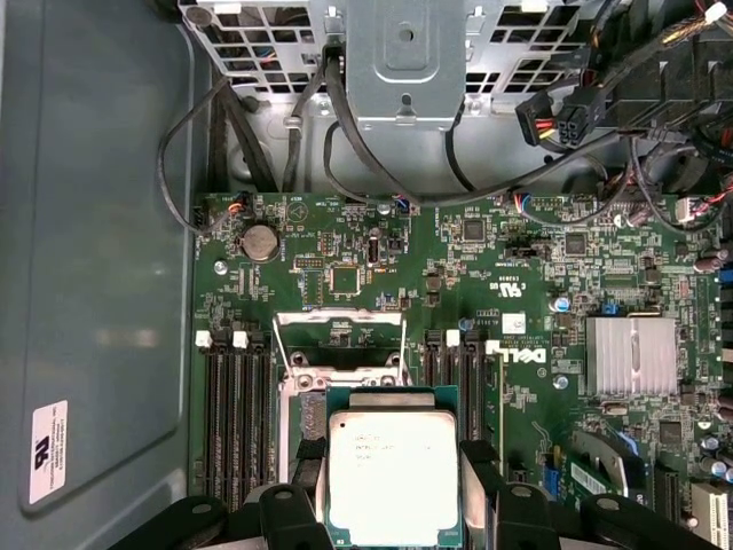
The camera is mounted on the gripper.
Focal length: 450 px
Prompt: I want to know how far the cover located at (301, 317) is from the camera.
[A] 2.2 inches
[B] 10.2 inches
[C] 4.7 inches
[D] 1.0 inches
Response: [B]

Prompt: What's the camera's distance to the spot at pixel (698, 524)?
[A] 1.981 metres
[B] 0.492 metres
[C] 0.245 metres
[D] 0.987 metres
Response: [C]

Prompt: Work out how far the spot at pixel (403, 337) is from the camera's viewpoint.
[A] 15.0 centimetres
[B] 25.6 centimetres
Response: [B]

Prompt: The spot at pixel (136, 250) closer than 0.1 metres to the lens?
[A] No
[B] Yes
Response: [A]

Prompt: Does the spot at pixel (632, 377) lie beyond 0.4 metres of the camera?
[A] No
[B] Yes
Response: [A]

